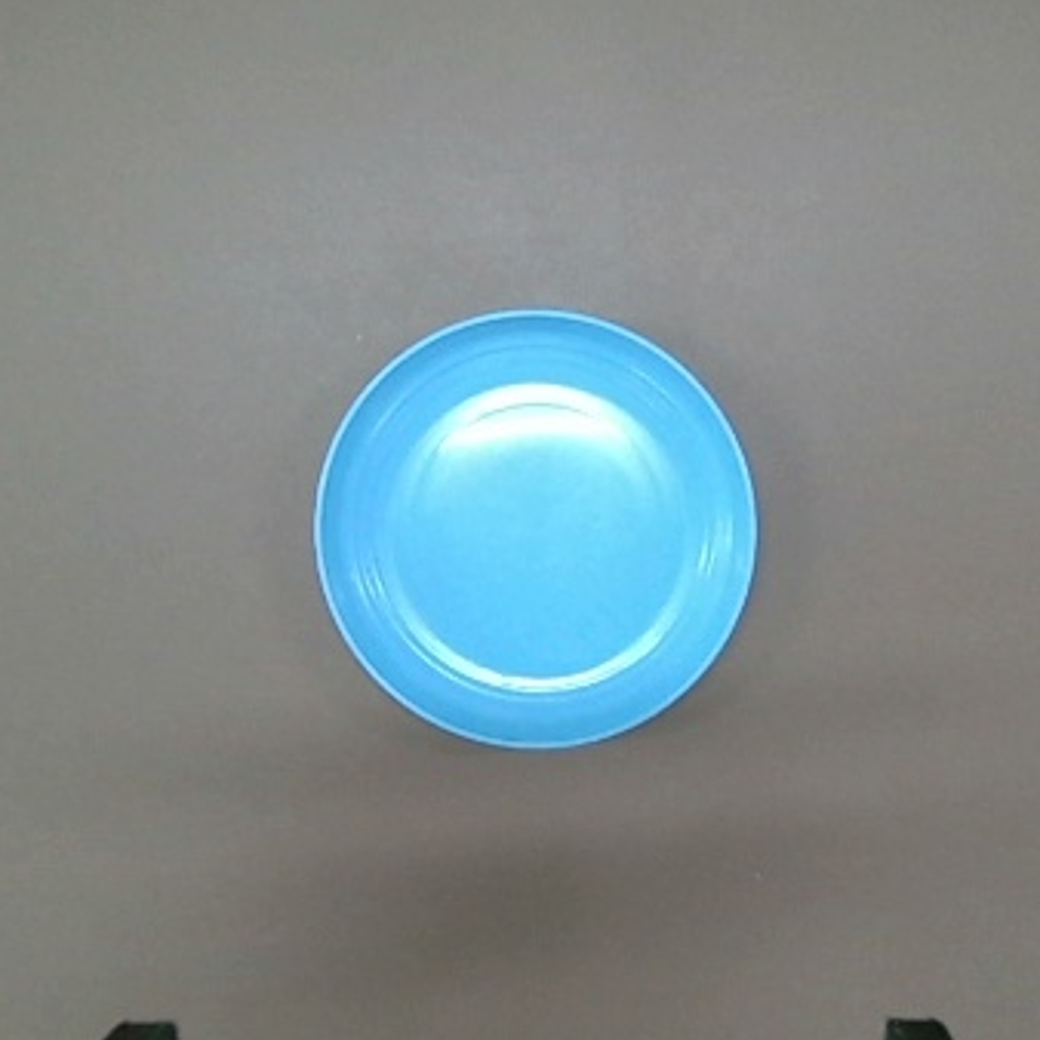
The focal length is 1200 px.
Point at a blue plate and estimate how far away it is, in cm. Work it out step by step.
Pixel: (533, 521)
Edge pixels: (381, 375), (690, 684)
Span in the image = √((690 − 381)² + (684 − 375)²) = 437 px
Actual span ≈ 19.6 cm
Depth = focal length × actual span ÷ span in the image = 1200 × 19.6 ÷ 437 = 53.8 cm
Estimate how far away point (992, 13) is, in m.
0.542
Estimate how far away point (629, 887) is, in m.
0.580
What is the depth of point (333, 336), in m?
0.545
